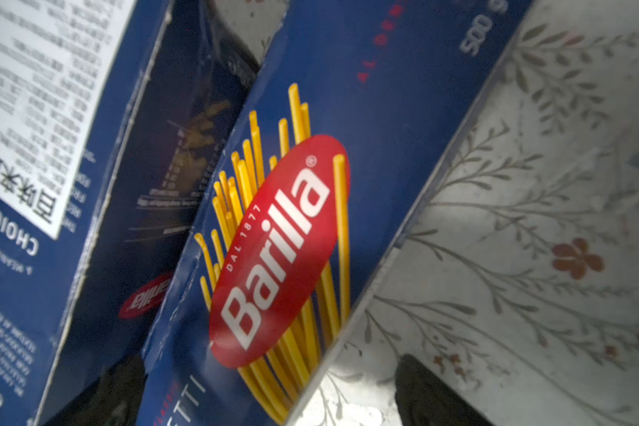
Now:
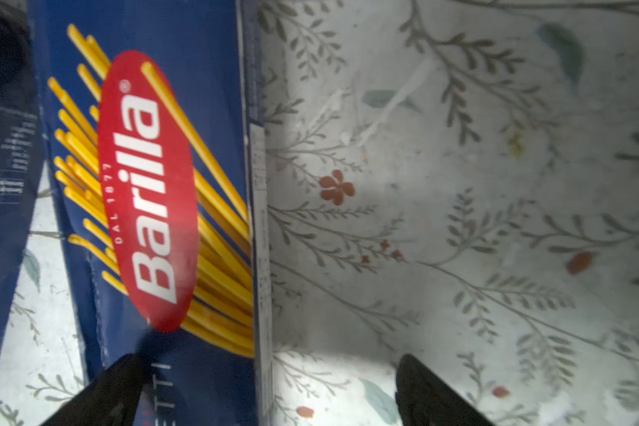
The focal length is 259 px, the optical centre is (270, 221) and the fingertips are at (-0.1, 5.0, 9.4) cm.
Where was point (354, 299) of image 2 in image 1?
[587, 396]
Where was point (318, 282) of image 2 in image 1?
[536, 365]
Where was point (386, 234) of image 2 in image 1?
out of view
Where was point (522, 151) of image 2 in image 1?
out of view
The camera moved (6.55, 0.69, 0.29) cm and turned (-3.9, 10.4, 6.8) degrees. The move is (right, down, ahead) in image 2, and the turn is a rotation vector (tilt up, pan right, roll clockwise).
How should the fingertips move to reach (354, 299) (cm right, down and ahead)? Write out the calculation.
In image 1: (587, 396)
Lens distortion: small
Without the rotation = (587, 396) rotated by (3.9, -10.4, -6.8) degrees = (495, 317)
Disparity in x = 495 - 354 = 141 px
Pixels from centre = 495 - 270 = 225 px
Depth = (focal length * move right - pixels from centre * move ahead) / disparity = (259 * 6.55 - 225 * 0.29) / 141 = (1696.45 - 65.25) / 141 = 1631.2 / 141 = 11.6 cm
Right of the camera ≈ 3.8 cm
Down from the camera ≈ 3.3 cm
From the fingertips = (right, down, depth) - fingertips = (3.8, 3.3, 11.6) - (-0.1, 5.0, 9.4) = (3.9, -1.7, 2.2) cm
If I closed now, would that point be between the fingertips? no
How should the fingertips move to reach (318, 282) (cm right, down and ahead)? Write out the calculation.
In image 1: (536, 365)
Lens distortion: small
Without the rotation = (536, 365) rotated by (3.9, -10.4, -6.8) degrees = (459, 300)
Disparity in x = 459 - 318 = 141 px
Pixels from centre = 459 - 270 = 189 px
Depth = (focal length * move right - pixels from centre * move ahead) / disparity = (259 * 6.55 - 189 * 0.29) / 141 = (1696.45 - 54.81) / 141 = 1641.64 / 141 = 11.6 cm
Right of the camera ≈ 2.2 cm
Down from the camera ≈ 2.6 cm
From the fingertips = (right, down, depth) - fingertips = (2.2, 2.6, 11.6) - (-0.1, 5.0, 9.4) = (2.3, -2.4, 2.2) cm
If I closed now, would that point be between the fingertips? no
